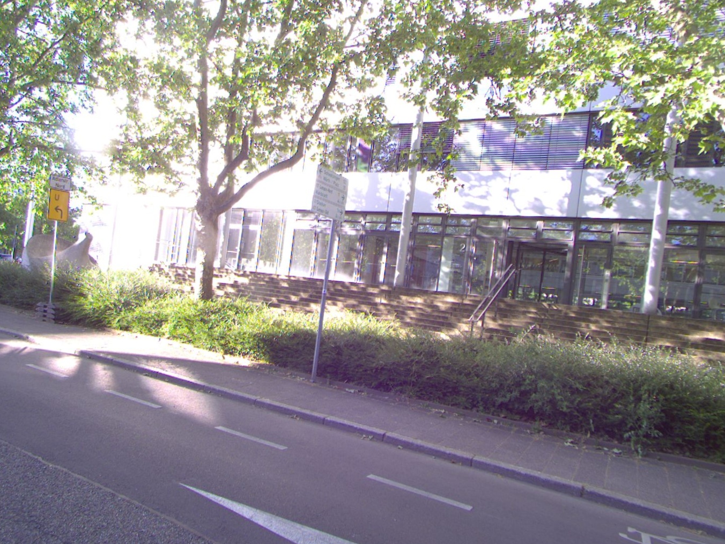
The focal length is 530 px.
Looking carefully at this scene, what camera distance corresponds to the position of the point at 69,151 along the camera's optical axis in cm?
1782

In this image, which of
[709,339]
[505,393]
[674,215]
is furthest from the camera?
[674,215]

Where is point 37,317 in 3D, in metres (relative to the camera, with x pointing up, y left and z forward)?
(-1.13, 8.44, 13.05)

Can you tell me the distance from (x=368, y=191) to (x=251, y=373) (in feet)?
51.5

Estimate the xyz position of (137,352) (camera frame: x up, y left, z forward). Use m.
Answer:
(-1.49, 4.35, 9.84)

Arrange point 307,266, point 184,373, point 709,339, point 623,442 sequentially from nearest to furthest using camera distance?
point 623,442
point 184,373
point 709,339
point 307,266

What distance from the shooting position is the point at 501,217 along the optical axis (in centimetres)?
2141

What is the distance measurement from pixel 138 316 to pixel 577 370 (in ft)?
29.2

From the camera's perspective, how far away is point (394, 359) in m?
8.95

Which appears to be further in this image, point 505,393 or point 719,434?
point 505,393

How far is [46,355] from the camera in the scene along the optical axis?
29.0 ft

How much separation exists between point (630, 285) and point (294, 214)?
122ft

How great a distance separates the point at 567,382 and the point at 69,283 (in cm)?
1190

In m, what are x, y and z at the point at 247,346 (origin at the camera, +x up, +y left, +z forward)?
(-1.41, 2.26, 10.11)

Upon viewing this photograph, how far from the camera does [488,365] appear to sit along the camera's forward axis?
850cm

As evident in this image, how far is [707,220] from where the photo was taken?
18259 millimetres

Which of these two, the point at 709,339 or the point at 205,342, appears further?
the point at 709,339

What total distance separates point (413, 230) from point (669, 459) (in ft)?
54.6

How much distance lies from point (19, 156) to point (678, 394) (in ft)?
68.5

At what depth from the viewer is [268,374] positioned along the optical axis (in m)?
9.42

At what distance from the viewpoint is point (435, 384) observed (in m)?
8.49

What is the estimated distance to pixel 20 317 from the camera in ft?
42.0

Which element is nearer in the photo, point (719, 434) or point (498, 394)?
point (719, 434)
